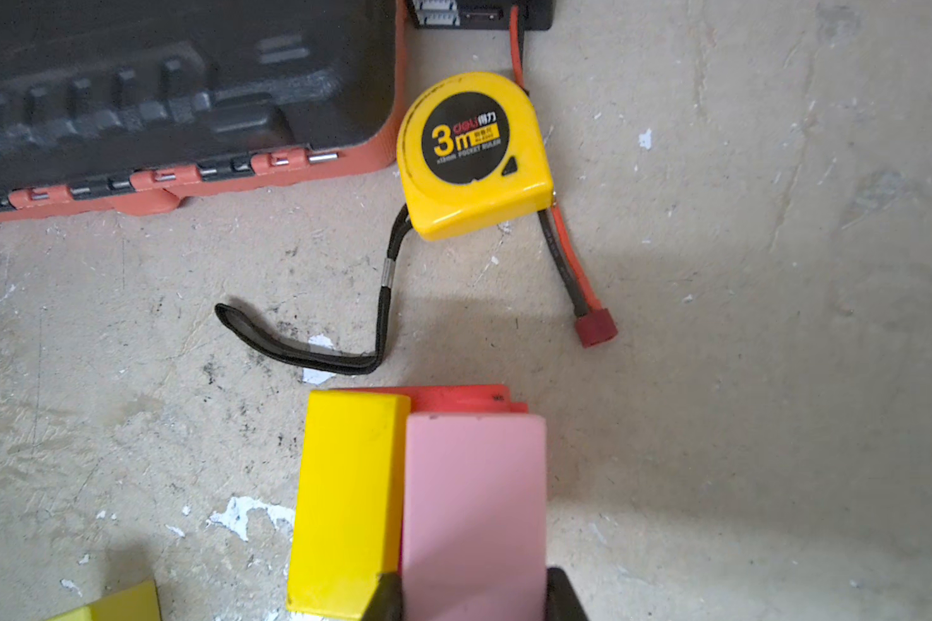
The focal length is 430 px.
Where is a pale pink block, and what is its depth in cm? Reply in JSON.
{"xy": [475, 457], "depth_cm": 8.8}
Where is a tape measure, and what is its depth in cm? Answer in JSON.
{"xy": [471, 149], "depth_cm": 16.5}
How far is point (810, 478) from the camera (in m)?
0.151
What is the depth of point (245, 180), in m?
0.188
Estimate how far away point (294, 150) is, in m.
0.171
